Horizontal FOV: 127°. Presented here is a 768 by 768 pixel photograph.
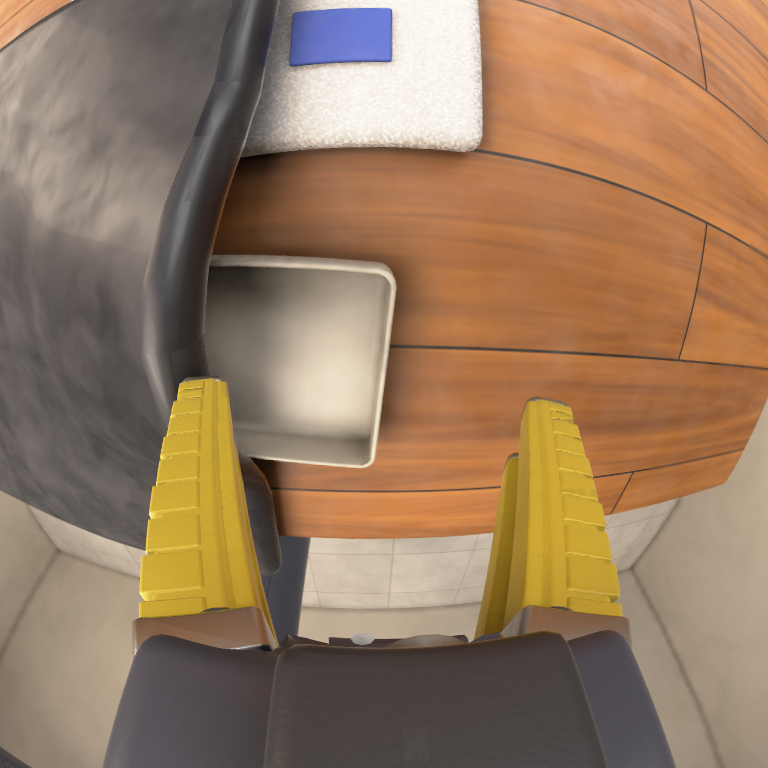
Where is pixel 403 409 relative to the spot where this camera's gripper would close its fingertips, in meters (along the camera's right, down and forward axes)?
(0.017, -0.002, 0.103)

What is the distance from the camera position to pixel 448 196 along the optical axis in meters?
0.184

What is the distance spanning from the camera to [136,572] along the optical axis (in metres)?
1.661

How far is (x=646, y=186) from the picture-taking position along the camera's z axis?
173 millimetres

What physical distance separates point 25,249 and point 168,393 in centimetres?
15.5

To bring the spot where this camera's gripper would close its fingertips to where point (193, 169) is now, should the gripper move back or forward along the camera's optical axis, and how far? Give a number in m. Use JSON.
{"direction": "back", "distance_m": 0.038}

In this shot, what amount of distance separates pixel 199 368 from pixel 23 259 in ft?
0.535

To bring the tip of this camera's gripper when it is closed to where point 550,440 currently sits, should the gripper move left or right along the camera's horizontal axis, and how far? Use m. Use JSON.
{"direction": "right", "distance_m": 0.060}

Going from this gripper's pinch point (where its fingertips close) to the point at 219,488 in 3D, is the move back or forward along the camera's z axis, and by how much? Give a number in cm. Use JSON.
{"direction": "back", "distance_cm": 6.9}

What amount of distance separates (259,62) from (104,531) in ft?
1.402

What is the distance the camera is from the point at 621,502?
12.56 inches

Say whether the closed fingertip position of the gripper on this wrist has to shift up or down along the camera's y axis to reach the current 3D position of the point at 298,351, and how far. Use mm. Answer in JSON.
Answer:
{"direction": "up", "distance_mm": 41}

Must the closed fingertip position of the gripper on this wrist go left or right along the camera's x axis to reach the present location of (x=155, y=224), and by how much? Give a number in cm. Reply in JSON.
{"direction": "left", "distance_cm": 8.9}

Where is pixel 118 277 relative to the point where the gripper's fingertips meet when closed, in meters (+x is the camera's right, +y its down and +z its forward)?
(-0.109, -0.065, -0.034)

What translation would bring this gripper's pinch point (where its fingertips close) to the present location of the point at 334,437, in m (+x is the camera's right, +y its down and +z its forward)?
(-0.033, 0.019, 0.105)

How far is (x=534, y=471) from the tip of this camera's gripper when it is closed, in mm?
70

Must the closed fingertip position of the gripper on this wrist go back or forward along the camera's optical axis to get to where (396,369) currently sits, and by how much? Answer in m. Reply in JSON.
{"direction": "forward", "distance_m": 0.089}

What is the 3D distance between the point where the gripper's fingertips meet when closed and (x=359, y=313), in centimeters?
9.4

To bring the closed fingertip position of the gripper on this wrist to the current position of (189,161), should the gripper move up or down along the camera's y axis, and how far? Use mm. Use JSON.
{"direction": "up", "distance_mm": 112}

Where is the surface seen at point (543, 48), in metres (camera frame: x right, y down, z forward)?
(0.104, -0.220, 0.132)
